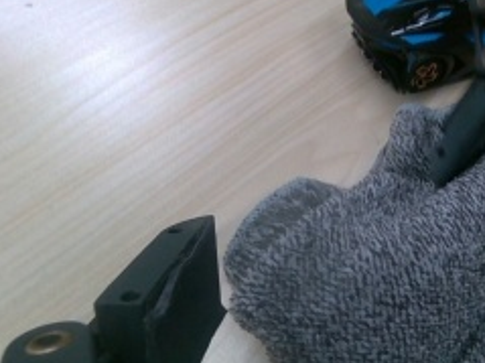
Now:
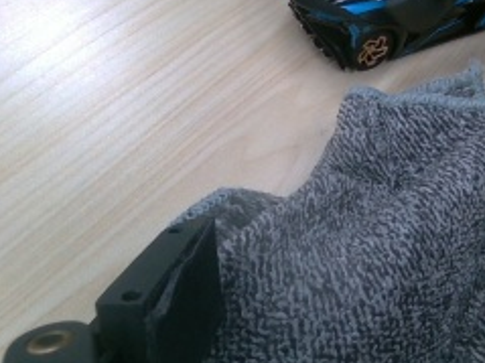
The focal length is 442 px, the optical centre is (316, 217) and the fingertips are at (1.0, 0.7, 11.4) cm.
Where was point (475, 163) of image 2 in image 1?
out of view
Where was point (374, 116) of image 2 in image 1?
[421, 126]
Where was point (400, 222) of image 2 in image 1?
[443, 204]
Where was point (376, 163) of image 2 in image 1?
[423, 164]
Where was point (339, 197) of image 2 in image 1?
[393, 190]
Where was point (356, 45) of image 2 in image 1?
[410, 70]
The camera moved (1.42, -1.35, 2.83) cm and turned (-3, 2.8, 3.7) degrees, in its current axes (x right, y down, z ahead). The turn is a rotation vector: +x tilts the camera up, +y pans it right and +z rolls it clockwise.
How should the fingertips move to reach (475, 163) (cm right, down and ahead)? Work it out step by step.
In image 1: out of view, so can't triangulate
Depth by eye: about 12.2 cm
Right of the camera = (x - centre x) * depth / focal length = (475 - 316) * 12.2 / 442 = 4.4 cm
Down from the camera = (y - centre y) * depth / focal length = (163 - 217) * 12.2 / 442 = -1.5 cm
Offset = (right, down, depth) - fingertips = (4.4, -1.5, 12.2) - (1.0, 0.7, 11.4) = (3.4, -2.2, 0.8) cm
Is that point where the fingertips would close? no
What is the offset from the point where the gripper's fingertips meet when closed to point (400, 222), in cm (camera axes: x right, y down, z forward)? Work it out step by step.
In image 1: (443, 204)
Lens distortion: small
Corrected for the turn = (443, 204) rotated by (3, -2.8, -3.7) degrees = (418, 174)
Parallax in y = 174 - 222 = -48 px
Pixels from centre = 174 - 217 = -43 px
Depth = (focal length * move down - pixels from centre * move ahead) / parallax = (442 * (-1.35) - (-43) * 2.83) / (-48) = (-596.7 - (-121.69)) / (-48) = -475.01 / (-48) = 9.9 cm
Right of the camera = (x - centre x) * depth / focal length = (400 - 316) * 9.9 / 442 = 1.9 cm
Down from the camera = (y - centre y) * depth / focal length = (222 - 217) * 9.9 / 442 = 0.1 cm
Offset = (right, down, depth) - fingertips = (1.9, 0.1, 9.9) - (1.0, 0.7, 11.4) = (0.9, -0.6, -1.5) cm
Is that point where the fingertips would close? maybe
